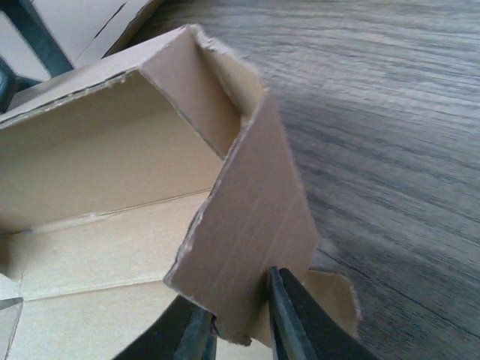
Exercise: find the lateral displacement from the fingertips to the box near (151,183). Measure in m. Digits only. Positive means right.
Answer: -0.051
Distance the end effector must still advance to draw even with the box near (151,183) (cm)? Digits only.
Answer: 7.3
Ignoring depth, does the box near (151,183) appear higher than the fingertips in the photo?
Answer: yes
